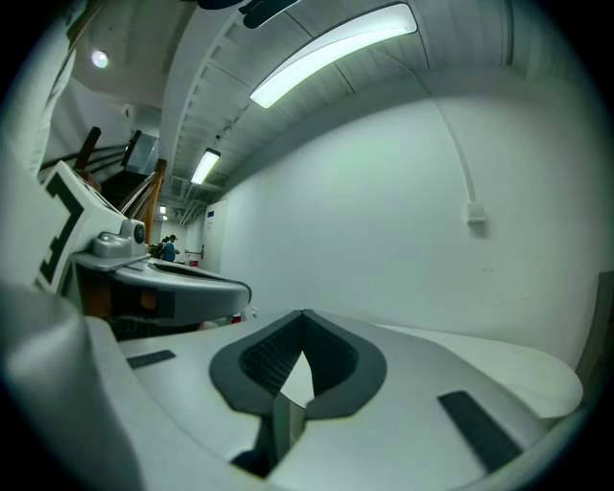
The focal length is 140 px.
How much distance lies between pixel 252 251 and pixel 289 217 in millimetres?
675

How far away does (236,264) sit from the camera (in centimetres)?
188.6

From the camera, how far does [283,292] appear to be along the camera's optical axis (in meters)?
1.21

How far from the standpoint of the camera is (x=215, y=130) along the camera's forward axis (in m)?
1.44

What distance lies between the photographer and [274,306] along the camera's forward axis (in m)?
1.27

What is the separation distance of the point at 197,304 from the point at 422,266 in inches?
32.74

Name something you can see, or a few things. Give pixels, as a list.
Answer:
- tabletop [499, 364]

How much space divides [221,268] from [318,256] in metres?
2.05

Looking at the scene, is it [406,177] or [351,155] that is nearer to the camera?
[406,177]

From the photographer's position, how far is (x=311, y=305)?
1.01 metres

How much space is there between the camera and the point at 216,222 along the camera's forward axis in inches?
103.63

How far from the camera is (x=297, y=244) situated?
3.815 ft

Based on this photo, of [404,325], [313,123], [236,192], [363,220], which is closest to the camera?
[404,325]

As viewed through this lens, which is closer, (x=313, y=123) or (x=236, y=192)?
(x=313, y=123)

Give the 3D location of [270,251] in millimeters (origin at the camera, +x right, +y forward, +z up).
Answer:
(-360, 1397, -97)

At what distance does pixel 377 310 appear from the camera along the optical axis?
71.3 centimetres

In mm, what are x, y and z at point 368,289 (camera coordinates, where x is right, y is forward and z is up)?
(353, 764, -269)

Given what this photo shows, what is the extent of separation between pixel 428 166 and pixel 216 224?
125.86 inches
